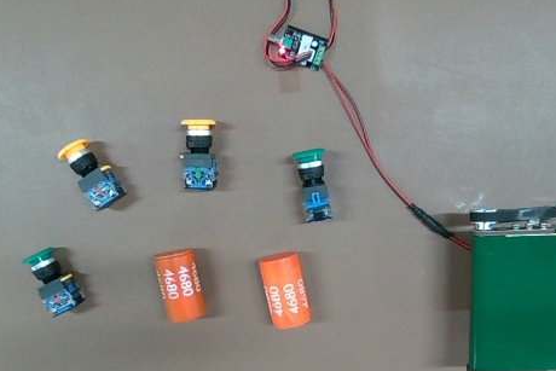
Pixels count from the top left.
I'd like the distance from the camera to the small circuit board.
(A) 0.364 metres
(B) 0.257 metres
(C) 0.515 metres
C
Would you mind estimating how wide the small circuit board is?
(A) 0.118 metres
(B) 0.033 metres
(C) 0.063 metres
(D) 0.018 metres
B
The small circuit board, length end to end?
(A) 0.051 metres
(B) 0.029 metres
A
